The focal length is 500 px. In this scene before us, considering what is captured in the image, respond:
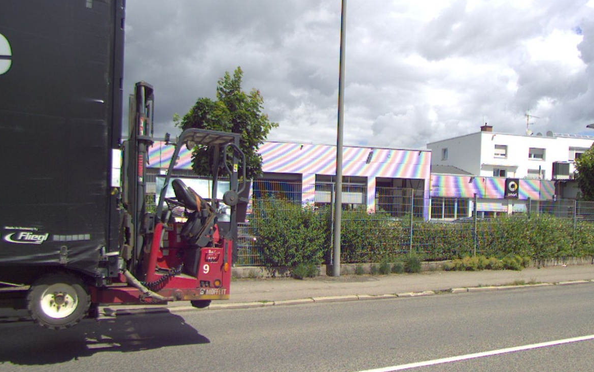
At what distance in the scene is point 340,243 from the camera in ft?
40.9

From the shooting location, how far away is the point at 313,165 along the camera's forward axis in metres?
37.8

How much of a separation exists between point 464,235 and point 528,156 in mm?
48104

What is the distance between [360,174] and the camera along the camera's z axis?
45.8m

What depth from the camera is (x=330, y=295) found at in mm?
9383

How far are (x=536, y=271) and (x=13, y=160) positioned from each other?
13250 mm

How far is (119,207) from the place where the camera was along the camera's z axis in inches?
234

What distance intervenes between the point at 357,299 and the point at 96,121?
18.8 ft

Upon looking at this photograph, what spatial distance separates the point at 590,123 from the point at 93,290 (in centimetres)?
2019

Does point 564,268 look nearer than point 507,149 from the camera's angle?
Yes

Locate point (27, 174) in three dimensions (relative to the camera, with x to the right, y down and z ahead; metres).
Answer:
(-2.52, -0.10, 4.74)

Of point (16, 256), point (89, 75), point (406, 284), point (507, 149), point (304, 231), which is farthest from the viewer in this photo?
point (507, 149)

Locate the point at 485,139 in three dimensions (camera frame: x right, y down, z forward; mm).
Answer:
(21137, -4955, 55826)

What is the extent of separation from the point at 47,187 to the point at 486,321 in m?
6.16

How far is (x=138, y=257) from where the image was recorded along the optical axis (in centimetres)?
568

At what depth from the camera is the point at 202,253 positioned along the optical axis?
5.66 metres

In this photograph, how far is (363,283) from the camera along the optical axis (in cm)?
1074

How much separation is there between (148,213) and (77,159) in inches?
35.0

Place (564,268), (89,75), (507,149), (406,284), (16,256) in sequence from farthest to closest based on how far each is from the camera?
1. (507,149)
2. (564,268)
3. (406,284)
4. (89,75)
5. (16,256)

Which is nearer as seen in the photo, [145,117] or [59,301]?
[59,301]

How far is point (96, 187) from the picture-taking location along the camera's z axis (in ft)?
16.1

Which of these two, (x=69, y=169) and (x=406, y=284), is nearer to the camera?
(x=69, y=169)

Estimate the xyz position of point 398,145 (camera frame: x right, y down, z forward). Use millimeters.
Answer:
(8019, -3048, 39527)
